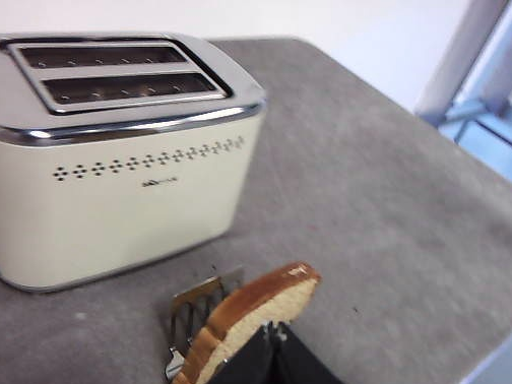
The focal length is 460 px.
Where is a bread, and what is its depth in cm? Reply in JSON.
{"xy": [278, 295], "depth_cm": 32.0}
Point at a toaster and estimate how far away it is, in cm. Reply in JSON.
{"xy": [107, 144], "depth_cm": 33.5}
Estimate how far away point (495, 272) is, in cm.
64.2
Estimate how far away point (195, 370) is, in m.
0.339
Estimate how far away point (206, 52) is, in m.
0.469
